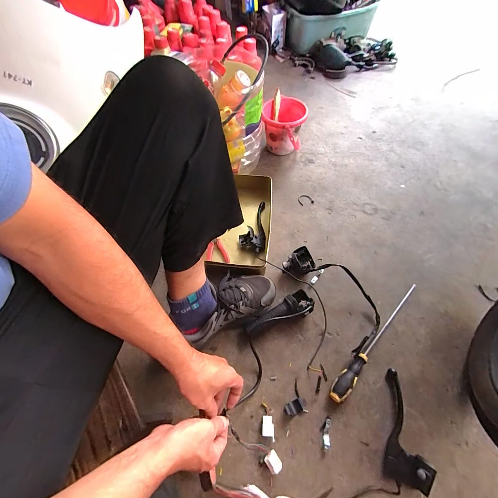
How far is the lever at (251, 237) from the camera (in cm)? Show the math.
Edge pixels: (260, 202), (259, 253)
Real size across the view ≈ 14.4 cm
Size in pixels = √((260 − 259)² + (253 − 202)²) = 51 px
Focal length ≈ 240 px
Depth = focal length × real size ÷ size in pixels = 240 × 14.4 ÷ 51 = 67.8 cm
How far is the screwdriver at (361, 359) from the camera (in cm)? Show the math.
Edge pixels: (413, 284), (334, 402)
Real size across the view ≈ 32.1 cm
Size in pixels = √((413 − 334)² + (402 − 284)²) = 142 px
Depth = focal length × real size ÷ size in pixels = 240 × 32.1 ÷ 142 = 54.3 cm
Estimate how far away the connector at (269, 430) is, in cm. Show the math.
Edge pixels: (271, 415), (272, 442)
Real size across the view ≈ 5.2 cm
Size in pixels = √((272 − 271)² + (442 − 415)²) = 27 px
Depth = focal length × real size ÷ size in pixels = 240 × 5.2 ÷ 27 = 46.2 cm
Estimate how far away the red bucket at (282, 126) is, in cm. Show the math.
Edge pixels: (278, 88), (279, 156)
Real size across the view ≈ 23.0 cm
Size in pixels = √((279 − 278)² + (156 − 88)²) = 68 px
Depth = focal length × real size ÷ size in pixels = 240 × 23.0 ÷ 68 = 81.2 cm
